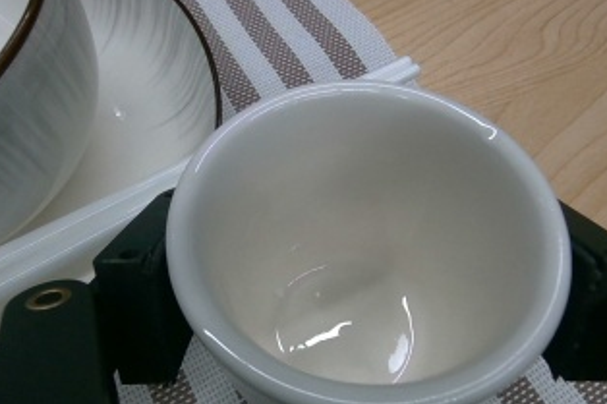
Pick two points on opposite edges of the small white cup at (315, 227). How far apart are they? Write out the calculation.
Physical size: about 7.2 cm
Edges: (188, 169), (549, 336)
Size in the image = sqrt((549 - 188)^2 + (336 - 169)^2) = 398 px
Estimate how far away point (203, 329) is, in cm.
6.6
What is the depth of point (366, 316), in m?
0.119
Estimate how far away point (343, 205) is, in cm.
11.1
